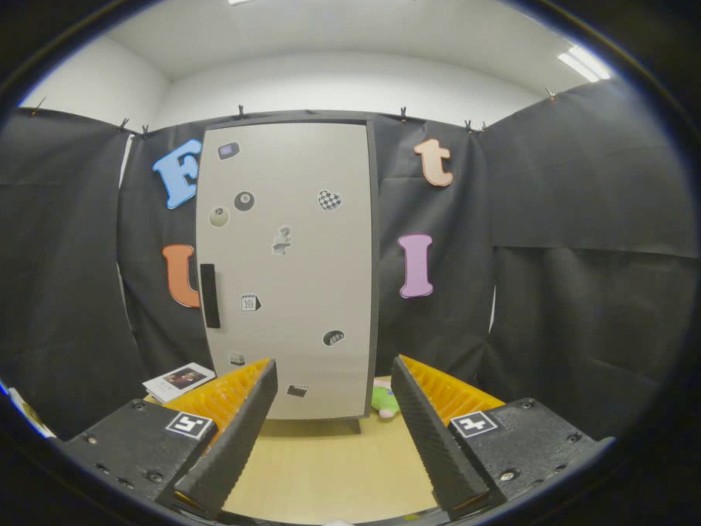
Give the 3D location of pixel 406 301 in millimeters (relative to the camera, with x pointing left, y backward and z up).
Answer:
(-232, -1021, -179)

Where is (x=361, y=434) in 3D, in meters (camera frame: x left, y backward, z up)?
(-0.045, -0.564, -0.560)

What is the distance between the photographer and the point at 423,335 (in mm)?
1045

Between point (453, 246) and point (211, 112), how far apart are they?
4.499ft

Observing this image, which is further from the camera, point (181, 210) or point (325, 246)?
point (181, 210)

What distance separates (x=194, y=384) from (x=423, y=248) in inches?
40.28

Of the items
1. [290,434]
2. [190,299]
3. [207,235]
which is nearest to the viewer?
[207,235]

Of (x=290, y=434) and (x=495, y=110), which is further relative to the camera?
(x=495, y=110)

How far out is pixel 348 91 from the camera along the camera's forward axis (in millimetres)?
966

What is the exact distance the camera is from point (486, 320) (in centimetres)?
106.6

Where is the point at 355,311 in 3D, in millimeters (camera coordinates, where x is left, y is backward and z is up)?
(-11, -458, -102)

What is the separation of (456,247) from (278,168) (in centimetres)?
86.3

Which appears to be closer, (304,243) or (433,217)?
(304,243)

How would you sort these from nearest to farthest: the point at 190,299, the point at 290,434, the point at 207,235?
the point at 207,235
the point at 290,434
the point at 190,299

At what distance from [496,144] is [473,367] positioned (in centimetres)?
125.9

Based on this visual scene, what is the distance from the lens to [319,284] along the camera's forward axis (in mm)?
447

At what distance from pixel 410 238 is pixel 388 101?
789mm

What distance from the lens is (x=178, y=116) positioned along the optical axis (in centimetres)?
88.3

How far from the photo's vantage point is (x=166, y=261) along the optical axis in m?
0.893

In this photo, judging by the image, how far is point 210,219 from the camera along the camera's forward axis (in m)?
0.419

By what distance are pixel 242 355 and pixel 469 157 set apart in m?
1.259

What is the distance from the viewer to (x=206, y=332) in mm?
432

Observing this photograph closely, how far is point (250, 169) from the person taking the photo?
42.3 centimetres
